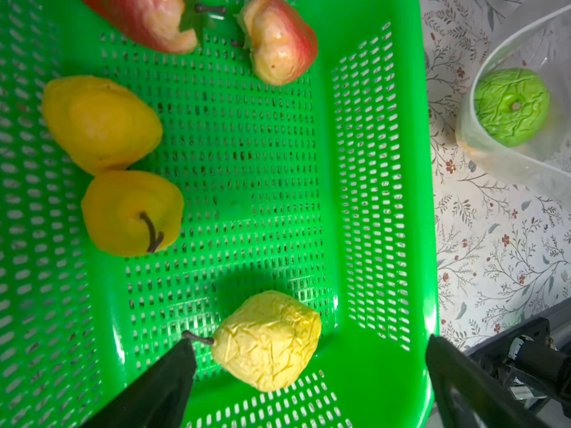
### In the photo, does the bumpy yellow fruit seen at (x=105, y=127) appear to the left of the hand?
Yes

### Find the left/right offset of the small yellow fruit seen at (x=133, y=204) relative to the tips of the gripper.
98 millimeters to the left

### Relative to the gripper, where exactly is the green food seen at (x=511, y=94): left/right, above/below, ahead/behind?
186 millimeters to the right, 81 millimeters up, 178 millimeters forward

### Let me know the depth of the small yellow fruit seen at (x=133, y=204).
Approximately 135 millimeters

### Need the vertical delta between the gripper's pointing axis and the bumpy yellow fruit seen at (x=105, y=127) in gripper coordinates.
68 millimeters up

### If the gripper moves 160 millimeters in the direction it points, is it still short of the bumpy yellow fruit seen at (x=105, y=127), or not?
No

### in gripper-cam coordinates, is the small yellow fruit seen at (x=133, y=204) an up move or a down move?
Up

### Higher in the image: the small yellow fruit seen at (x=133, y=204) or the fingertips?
The small yellow fruit seen at (x=133, y=204)

